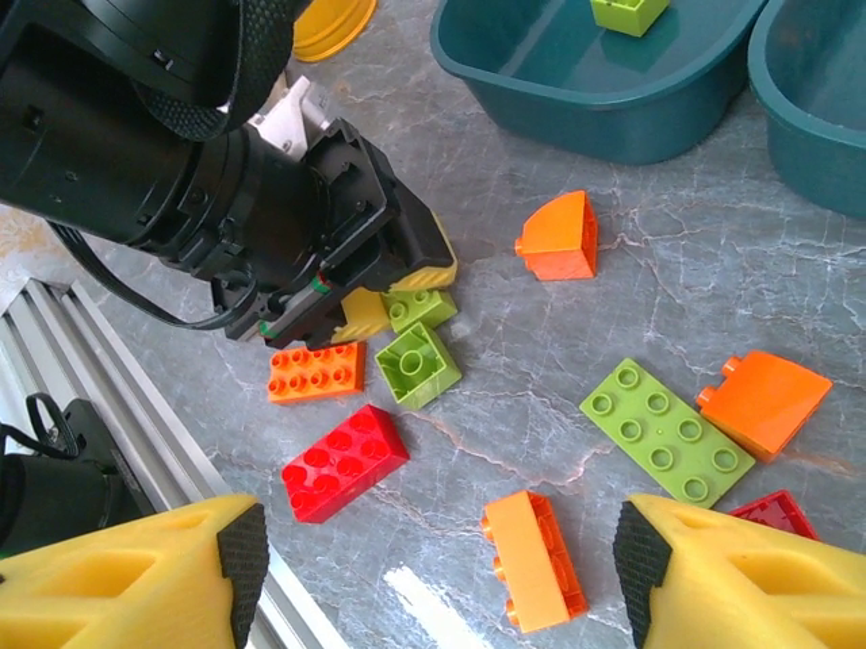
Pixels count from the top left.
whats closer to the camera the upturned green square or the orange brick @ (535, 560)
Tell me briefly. Pretty sure it's the orange brick.
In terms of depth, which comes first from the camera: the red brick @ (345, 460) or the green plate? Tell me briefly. The green plate, it seems.
